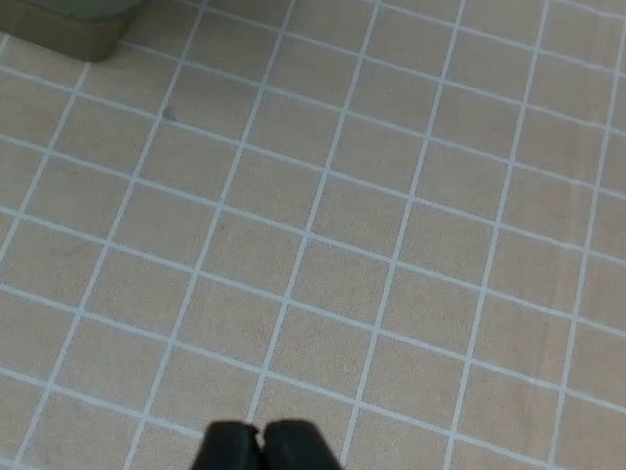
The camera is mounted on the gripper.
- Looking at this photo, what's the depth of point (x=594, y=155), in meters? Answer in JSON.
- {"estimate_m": 0.55}
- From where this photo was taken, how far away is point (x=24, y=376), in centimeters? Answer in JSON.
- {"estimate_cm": 44}
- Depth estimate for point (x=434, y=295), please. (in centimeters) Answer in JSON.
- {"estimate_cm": 49}
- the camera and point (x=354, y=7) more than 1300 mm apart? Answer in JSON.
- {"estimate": false}
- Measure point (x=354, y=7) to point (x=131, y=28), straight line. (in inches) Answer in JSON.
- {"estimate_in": 5}
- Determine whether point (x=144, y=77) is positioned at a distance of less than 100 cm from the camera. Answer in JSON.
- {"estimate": true}
